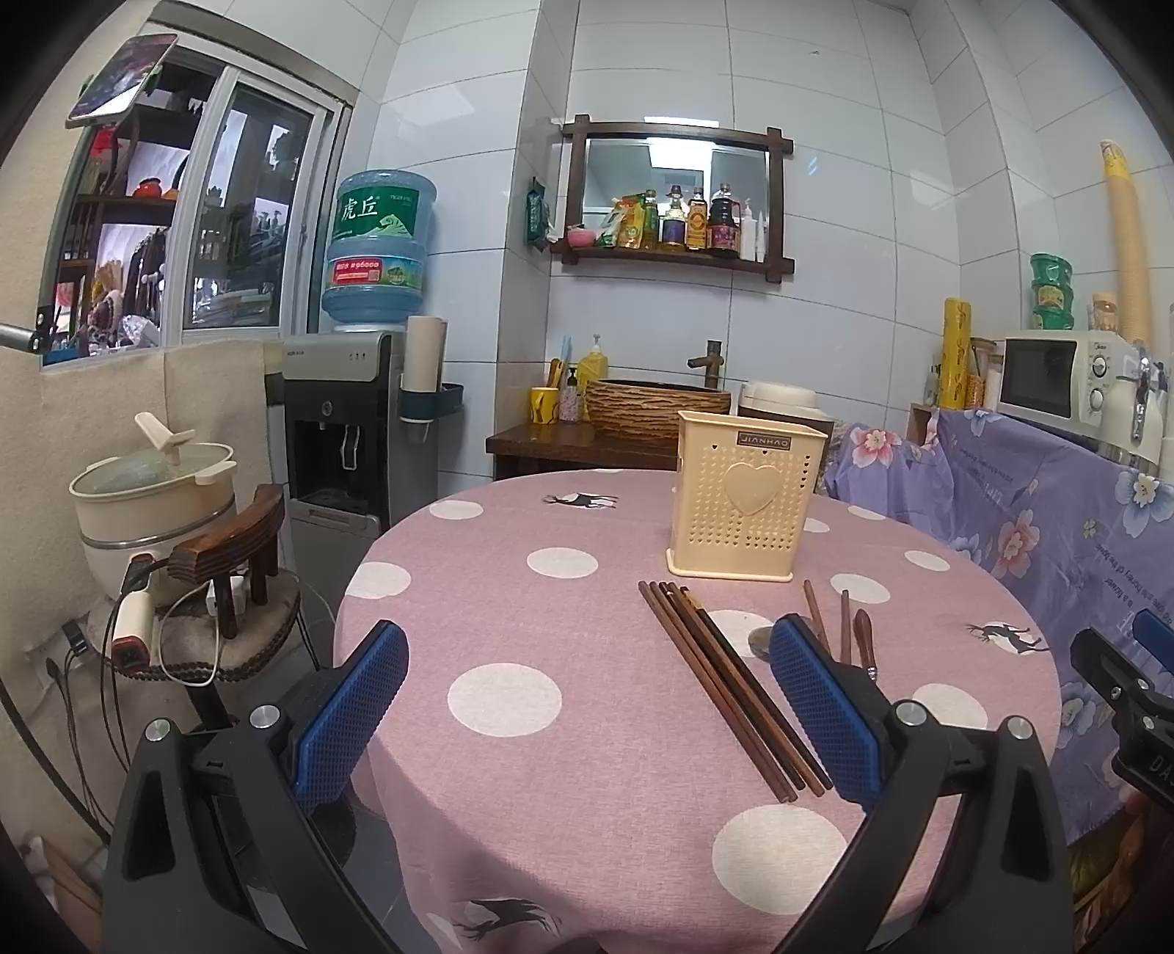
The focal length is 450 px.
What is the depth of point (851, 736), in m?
0.064
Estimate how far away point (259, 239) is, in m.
0.796
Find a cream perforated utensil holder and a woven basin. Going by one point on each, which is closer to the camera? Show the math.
Cream perforated utensil holder: pixel (748, 475), depth ≈ 40.3 cm
Woven basin: pixel (625, 409), depth ≈ 105.4 cm
Comparison: 40.3 < 105.4
Closer: cream perforated utensil holder
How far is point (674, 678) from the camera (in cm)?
28.8
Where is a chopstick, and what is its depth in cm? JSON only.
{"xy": [654, 597], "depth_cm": 38.5}
